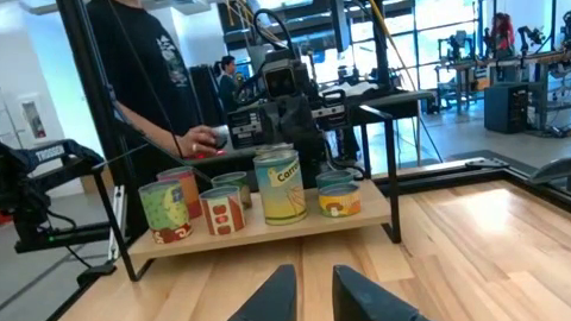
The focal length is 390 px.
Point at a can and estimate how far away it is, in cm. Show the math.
Pixel: (277, 164)
Endpoints: (274, 153), (288, 224)
Span in the image = sqrt((288 - 274)**2 + (224 - 153)**2) = 72 px
Physical span ~ 10.6 cm
Distance = focal length * physical span / span in the image = 390 * 10.6 / 72 = 57.4 cm
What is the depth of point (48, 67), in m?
4.074
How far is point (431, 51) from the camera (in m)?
4.493
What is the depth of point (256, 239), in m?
0.565
